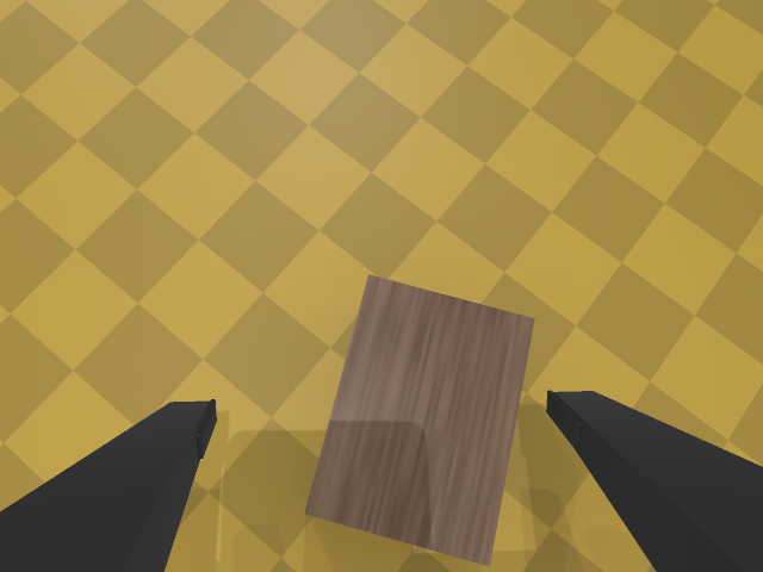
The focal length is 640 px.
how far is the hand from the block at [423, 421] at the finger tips 1.0 cm
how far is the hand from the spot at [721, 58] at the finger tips 14.6 cm
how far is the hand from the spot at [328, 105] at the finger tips 8.8 cm
